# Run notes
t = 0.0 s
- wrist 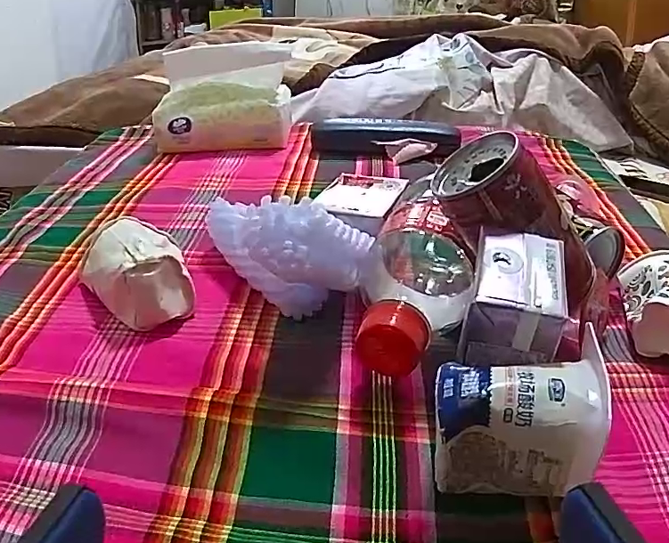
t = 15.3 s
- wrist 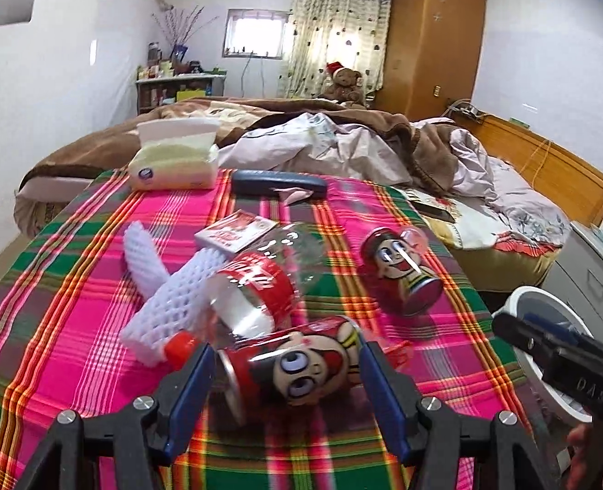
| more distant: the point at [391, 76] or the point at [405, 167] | the point at [391, 76] |
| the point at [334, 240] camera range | 33.9 cm |
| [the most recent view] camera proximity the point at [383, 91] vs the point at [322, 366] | the point at [322, 366] |
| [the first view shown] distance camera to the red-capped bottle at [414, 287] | 24.3 cm |
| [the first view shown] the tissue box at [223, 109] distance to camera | 52.2 cm |
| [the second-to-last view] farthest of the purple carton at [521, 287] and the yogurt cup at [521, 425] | the purple carton |
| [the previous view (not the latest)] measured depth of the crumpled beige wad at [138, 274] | 27.6 cm |
